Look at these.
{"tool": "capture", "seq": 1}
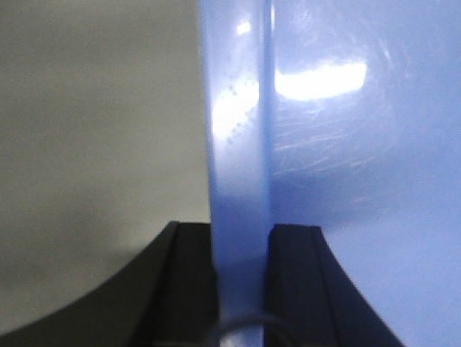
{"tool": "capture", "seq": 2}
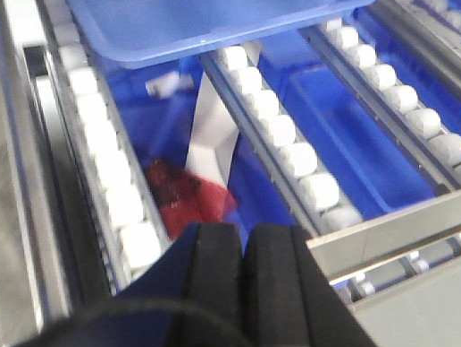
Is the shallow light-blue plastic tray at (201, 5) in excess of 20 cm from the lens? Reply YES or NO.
YES
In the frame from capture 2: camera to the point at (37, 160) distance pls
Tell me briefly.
The depth of the point at (37, 160) is 36.7 cm.
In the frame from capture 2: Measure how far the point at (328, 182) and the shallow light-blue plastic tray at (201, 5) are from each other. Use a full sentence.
The real-world distance between the point at (328, 182) and the shallow light-blue plastic tray at (201, 5) is approximately 24.8 cm.
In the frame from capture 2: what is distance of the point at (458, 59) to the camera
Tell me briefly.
The point at (458, 59) sits 48.6 cm from the camera.
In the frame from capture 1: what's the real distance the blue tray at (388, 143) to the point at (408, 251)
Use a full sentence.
Between the blue tray at (388, 143) and the point at (408, 251), the distance is 3.9 cm.
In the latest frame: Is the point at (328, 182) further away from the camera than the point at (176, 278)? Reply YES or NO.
YES
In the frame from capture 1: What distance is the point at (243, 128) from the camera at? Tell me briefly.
The point at (243, 128) sits 9.4 cm from the camera.
